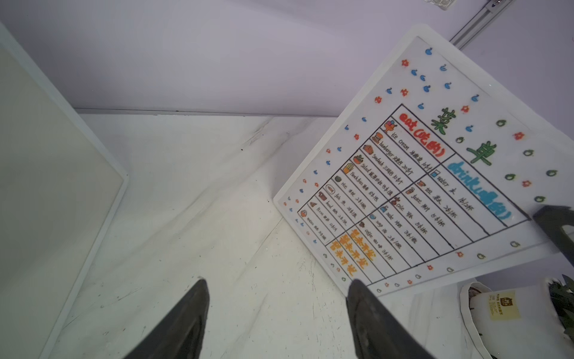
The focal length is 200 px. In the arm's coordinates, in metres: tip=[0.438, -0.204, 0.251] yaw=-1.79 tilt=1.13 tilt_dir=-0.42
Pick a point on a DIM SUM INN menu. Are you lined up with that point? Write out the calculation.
DIM SUM INN menu: pixel (413, 197)
Where the gripper would land if it went straight down: (215, 316)
Offset right in the picture ~ 0.183 m
Offset up in the picture ~ 0.105 m
Picture right, in the arm's axes = (cos(yaw), sin(yaw)) = (cos(-1.79), sin(-1.79)) = (-0.217, -0.976)
Picture up, in the arm's axes = (-sin(yaw), cos(yaw)) = (0.976, -0.217)
Move = offset right * picture right + offset up * picture up = 0.183 * (-0.217, -0.976) + 0.105 * (0.976, -0.217) = (0.063, -0.201) m
Goal = tip + move = (0.438, -0.204) + (0.063, -0.201) = (0.501, -0.405) m
Distance to move = sqrt(0.063**2 + (-0.201)**2) = 0.211 m
Lined up (within 0.02 m)? 0.211 >= 0.02, so no
